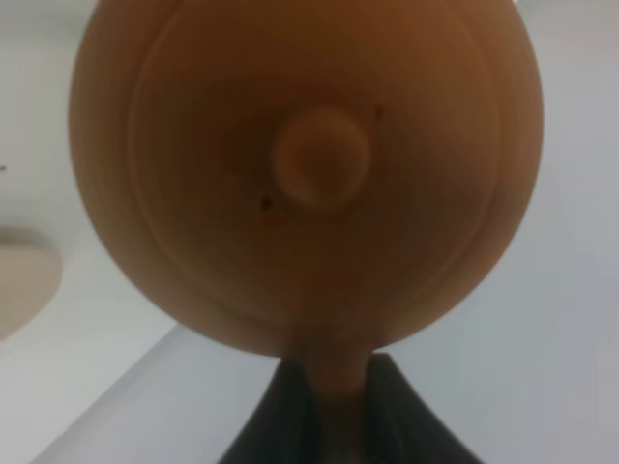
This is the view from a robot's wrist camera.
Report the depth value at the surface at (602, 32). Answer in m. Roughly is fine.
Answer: 0.48 m
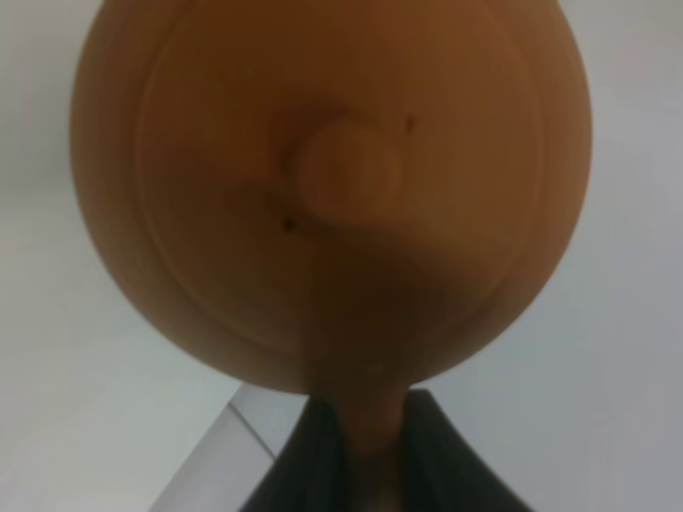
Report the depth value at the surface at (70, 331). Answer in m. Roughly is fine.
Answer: 0.25 m
